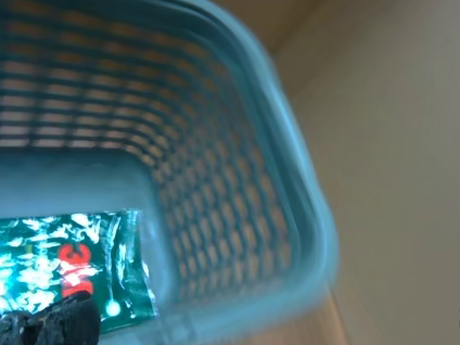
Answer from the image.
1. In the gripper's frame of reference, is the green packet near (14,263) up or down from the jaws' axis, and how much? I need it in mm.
Go 154mm down.
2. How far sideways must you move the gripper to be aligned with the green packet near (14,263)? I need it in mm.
Maybe 272mm left.
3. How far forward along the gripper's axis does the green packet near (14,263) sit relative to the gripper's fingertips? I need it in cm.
About 21.3cm along the axis.
